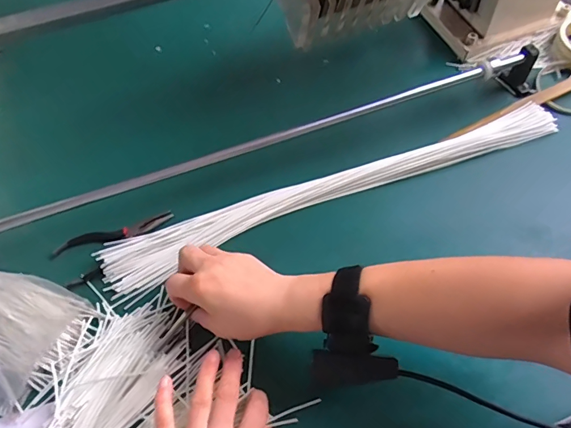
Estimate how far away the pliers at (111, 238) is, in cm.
45.1
